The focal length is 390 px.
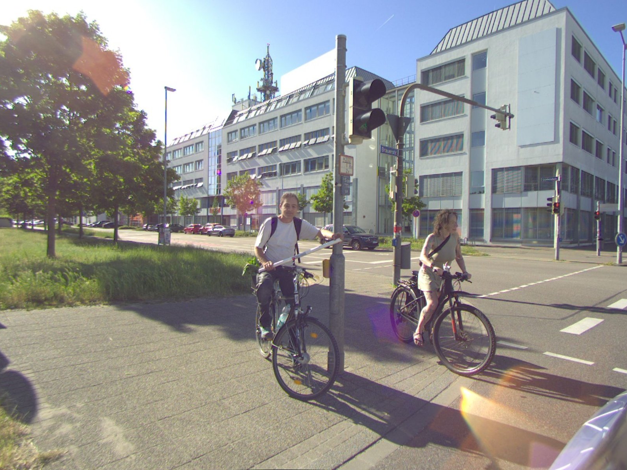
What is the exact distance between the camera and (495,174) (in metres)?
36.5

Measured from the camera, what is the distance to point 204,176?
243ft

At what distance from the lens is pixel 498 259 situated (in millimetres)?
19141

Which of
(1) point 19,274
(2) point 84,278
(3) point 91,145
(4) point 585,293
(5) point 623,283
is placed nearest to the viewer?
(1) point 19,274

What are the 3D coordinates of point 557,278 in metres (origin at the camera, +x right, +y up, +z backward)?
(7.42, -1.28, -12.49)

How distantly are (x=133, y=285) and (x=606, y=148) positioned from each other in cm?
5058

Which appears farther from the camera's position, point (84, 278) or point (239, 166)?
point (239, 166)

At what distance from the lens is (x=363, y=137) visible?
395cm

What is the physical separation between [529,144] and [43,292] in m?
37.2

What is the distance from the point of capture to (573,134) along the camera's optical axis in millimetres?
33699

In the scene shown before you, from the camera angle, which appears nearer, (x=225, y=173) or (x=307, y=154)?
(x=307, y=154)

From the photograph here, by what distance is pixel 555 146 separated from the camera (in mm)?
33093

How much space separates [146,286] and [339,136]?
5.31 meters

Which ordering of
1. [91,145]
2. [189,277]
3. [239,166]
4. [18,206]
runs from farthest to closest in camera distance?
[239,166], [18,206], [91,145], [189,277]

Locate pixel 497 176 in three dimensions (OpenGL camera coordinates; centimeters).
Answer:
(1650, 510, -3647)

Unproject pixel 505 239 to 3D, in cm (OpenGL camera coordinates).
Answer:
(1689, -41, -3583)

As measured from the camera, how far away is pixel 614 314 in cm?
734

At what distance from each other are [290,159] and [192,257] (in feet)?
148

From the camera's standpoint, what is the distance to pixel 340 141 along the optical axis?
405 centimetres

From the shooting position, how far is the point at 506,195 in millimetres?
35945

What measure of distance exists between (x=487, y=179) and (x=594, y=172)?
11.4 metres

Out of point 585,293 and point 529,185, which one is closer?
point 585,293

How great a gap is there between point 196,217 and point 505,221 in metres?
58.4
